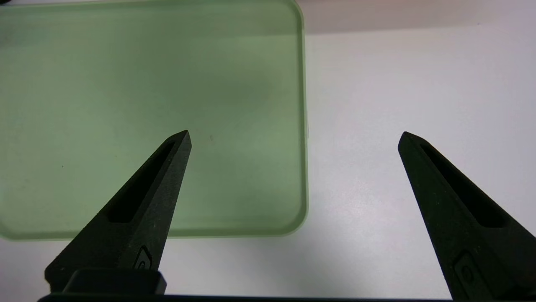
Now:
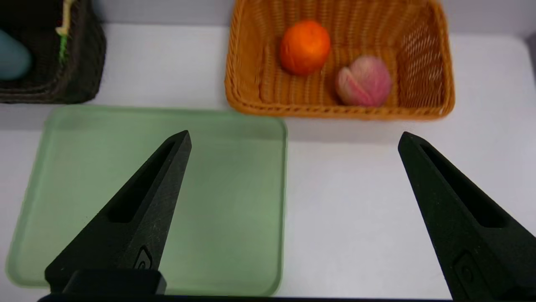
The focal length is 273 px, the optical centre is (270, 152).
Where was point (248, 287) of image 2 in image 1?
[270, 220]
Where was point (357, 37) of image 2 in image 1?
out of view
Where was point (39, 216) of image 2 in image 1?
[6, 162]
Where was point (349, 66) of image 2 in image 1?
out of view
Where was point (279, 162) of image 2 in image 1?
[295, 66]
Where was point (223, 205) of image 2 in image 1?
[228, 130]
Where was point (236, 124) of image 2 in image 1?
[231, 15]
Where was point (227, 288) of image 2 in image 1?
[245, 223]
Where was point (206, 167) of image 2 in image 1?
[199, 82]
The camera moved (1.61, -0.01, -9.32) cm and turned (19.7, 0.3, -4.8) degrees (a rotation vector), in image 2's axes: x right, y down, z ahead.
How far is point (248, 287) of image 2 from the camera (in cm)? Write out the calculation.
In image 1: (270, 220)
Lens distortion: small
With the camera's turn undone = (270, 220) rotated by (-19.7, -0.3, 4.8) degrees = (257, 333)
Parallax in y = 333 - 287 = 46 px
Pixels from centre = 333 - 152 = 181 px
Depth = (focal length * move down - pixels from centre * move ahead) / parallax = (273 * (-0.01) - 181 * (-9.32)) / 46 = (-2.73 - (-1686.92)) / 46 = 1684.19 / 46 = 36.6 cm
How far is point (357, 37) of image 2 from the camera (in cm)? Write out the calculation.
In image 1: out of view, so can't triangulate
Estimated depth: about 43.8 cm
